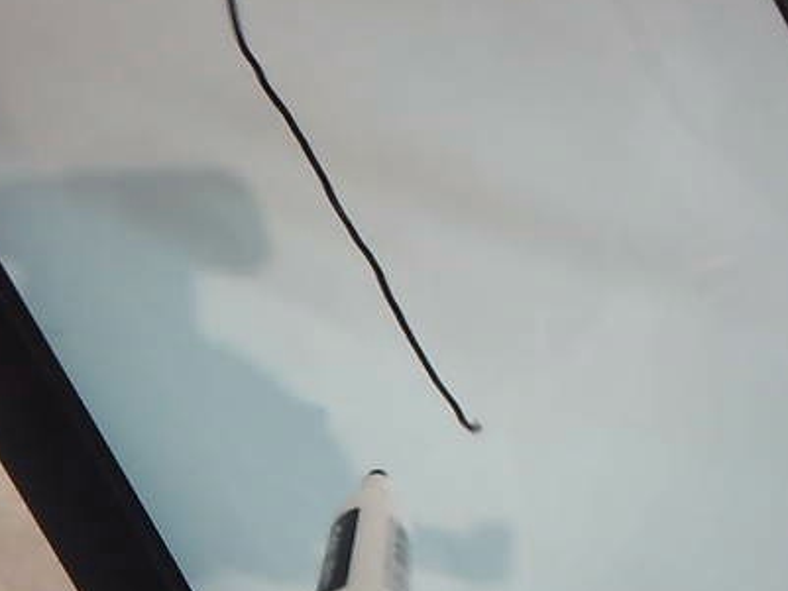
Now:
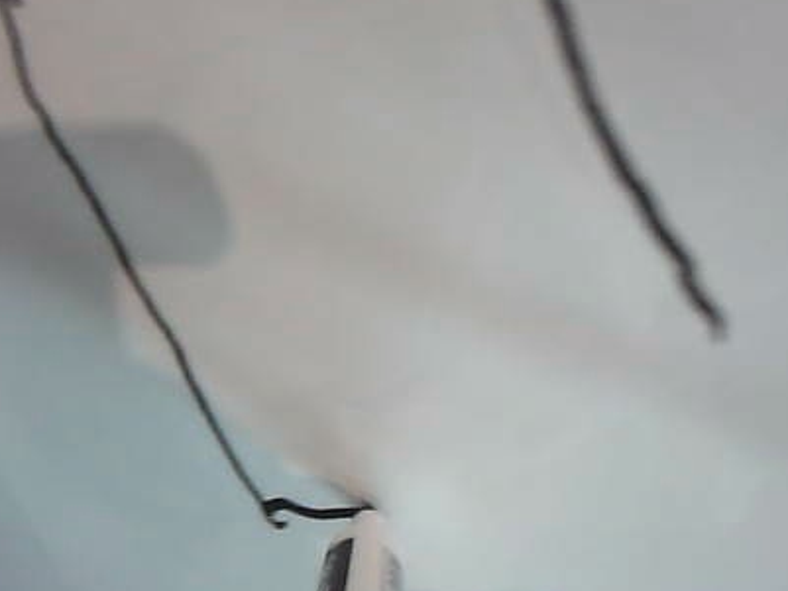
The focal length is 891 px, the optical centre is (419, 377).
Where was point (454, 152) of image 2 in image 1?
[650, 56]
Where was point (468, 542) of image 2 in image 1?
[657, 426]
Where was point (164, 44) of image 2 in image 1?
out of view
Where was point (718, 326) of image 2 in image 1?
out of view
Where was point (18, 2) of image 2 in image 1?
out of view
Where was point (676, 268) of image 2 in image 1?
out of view
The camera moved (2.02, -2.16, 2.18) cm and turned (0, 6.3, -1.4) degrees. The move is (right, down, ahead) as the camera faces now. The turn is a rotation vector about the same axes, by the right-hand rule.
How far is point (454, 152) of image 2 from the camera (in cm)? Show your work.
Same point in image 1: (650, 56)
Lens distortion: small
Corrected for the turn = (650, 56) rotated by (0, -6.3, 1.4) degrees = (555, 68)
Parallax in x = 555 - 454 = 101 px
Pixels from centre = 555 - 419 = 136 px
Depth = (focal length · move right - pixels from centre · move ahead) / parallax = (891 · 2.02 - 136 · 2.18) / 101 = (1799.82 - 296.48) / 101 = 1503.34 / 101 = 14.9 cm
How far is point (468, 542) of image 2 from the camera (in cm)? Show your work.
Same point in image 1: (657, 426)
Lens distortion: small
Corrected for the turn = (657, 426) rotated by (0, -6.3, 1.4) degrees = (553, 429)
Parallax in y = 429 - 542 = -113 px
Pixels from centre = 429 - 377 = 52 px
Depth = (focal length · move down - pixels from centre · move ahead) / parallax = (891 · (-2.16) - 52 · 2.18) / (-113) = (-1924.56 - 113.36) / (-113) = -2037.92 / (-113) = 18.0 cm
